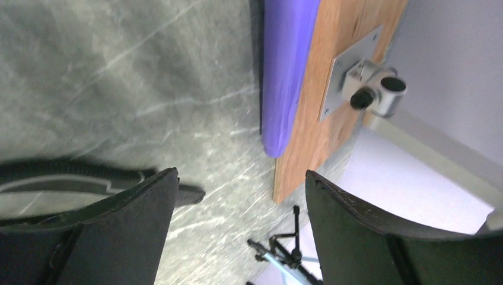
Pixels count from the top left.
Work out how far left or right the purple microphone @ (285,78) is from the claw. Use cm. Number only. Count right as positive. 3.2
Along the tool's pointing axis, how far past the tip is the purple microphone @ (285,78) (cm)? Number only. 8.3
